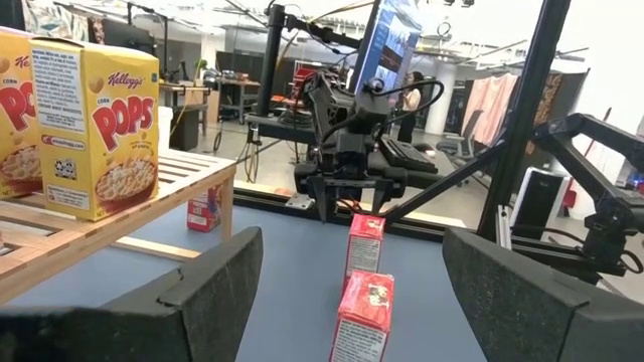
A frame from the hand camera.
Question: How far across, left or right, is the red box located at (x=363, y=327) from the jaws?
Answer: Right: 2.0 cm.

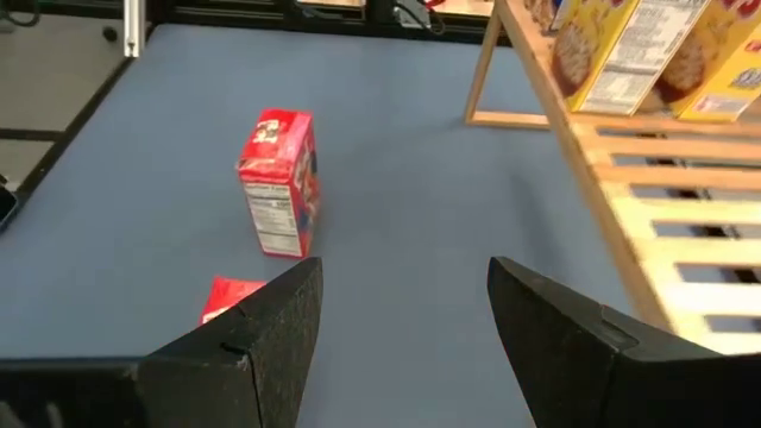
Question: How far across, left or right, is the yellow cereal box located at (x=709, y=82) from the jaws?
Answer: Right: 20.6 cm.

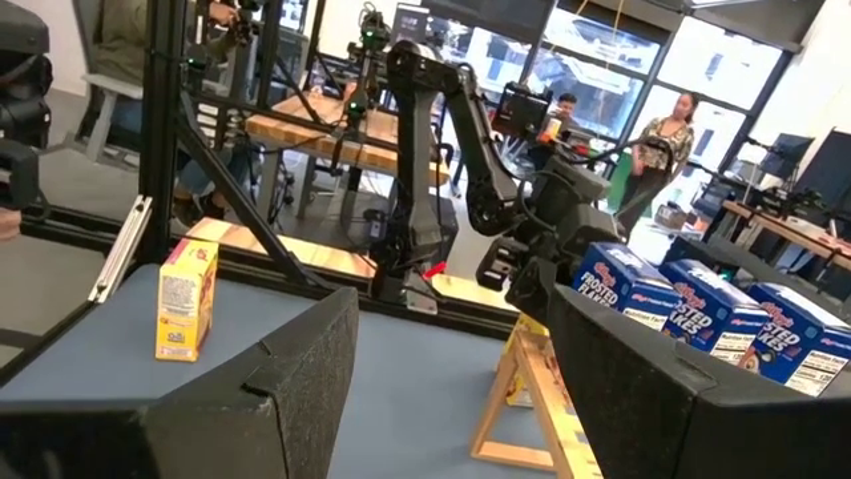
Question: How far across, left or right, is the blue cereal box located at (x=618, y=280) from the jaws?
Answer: Right: 13.8 cm.

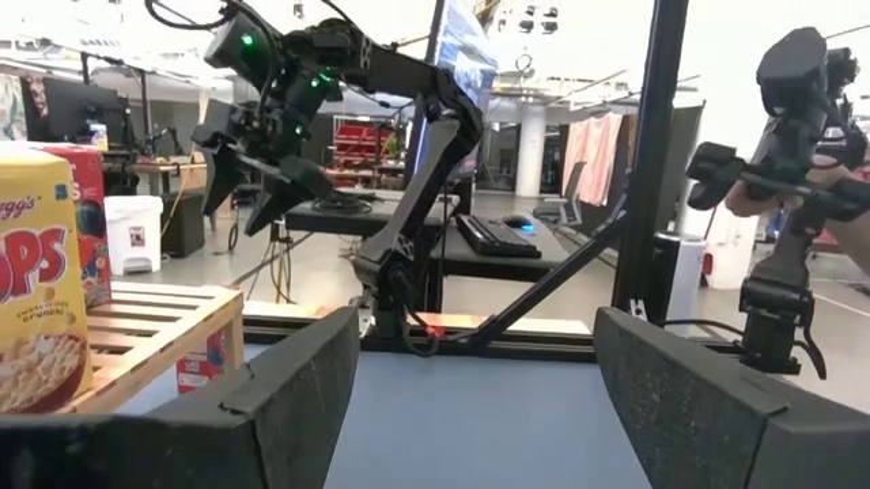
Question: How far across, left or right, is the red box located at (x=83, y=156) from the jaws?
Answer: Left: 26.9 cm.

